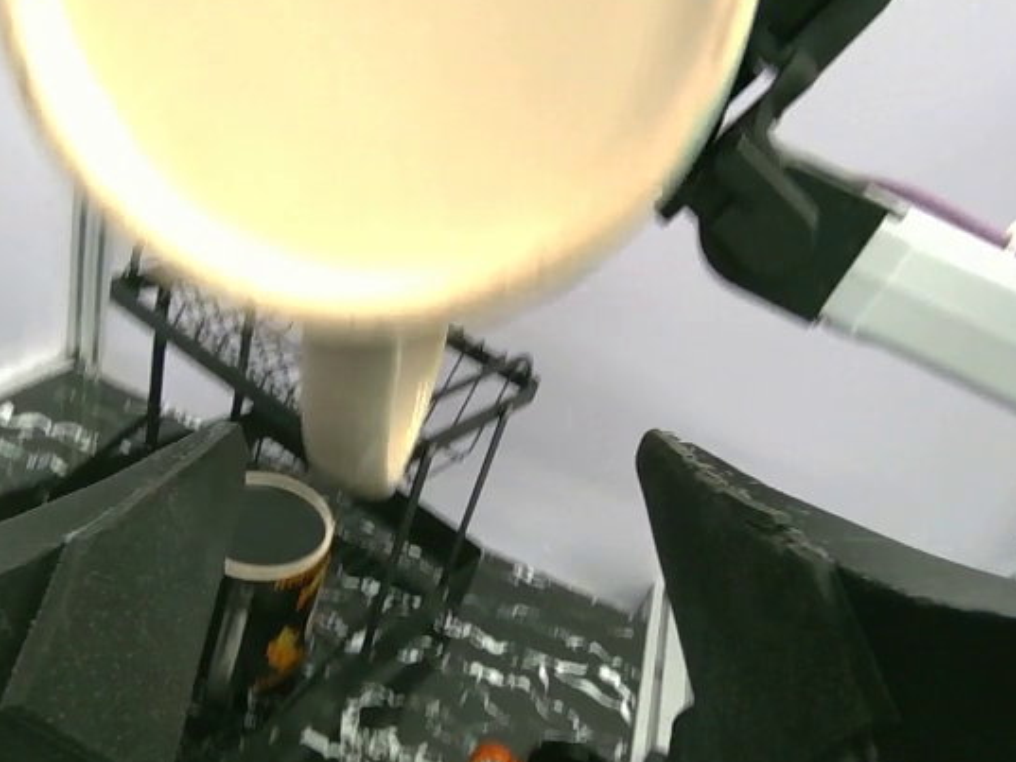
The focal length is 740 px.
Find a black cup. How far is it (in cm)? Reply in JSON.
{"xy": [280, 549], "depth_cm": 49.4}
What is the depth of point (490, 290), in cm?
7.3
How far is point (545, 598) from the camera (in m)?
0.73
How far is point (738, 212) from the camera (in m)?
0.29
